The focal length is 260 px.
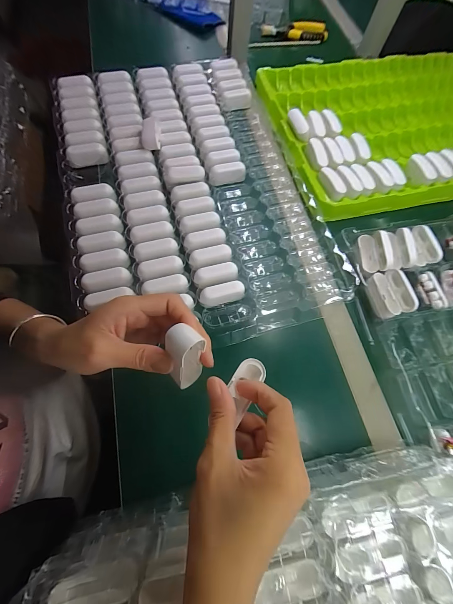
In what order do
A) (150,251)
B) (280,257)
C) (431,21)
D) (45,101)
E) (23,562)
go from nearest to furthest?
(23,562)
(150,251)
(280,257)
(431,21)
(45,101)

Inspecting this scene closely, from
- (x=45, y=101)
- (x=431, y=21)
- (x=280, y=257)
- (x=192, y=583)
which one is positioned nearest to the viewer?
(x=192, y=583)

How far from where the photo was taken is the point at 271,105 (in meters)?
0.51

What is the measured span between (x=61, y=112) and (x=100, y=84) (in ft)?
0.33

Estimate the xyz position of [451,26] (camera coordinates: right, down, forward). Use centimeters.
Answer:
(56.6, -69.3, 64.7)

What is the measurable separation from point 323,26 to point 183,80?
440 mm

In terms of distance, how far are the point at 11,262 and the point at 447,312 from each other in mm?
1204

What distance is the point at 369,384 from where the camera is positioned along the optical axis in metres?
0.35

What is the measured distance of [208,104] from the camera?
1.603 ft

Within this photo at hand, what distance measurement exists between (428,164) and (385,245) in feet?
0.69

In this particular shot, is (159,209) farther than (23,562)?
Yes

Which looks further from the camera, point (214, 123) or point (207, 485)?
point (214, 123)

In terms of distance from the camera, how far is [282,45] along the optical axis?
2.132 feet

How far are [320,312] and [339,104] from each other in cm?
50.4

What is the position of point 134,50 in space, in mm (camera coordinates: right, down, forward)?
(-281, -771, 787)

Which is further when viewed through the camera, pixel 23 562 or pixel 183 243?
pixel 183 243

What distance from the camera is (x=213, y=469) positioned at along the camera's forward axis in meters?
0.16

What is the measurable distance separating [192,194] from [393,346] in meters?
0.38

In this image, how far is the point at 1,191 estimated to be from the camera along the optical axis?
724 millimetres

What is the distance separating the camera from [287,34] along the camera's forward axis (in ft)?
2.08

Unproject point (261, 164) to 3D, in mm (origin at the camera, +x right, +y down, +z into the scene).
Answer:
(65, -256, 479)

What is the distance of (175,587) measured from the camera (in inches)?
7.55

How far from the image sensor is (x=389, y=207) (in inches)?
18.16
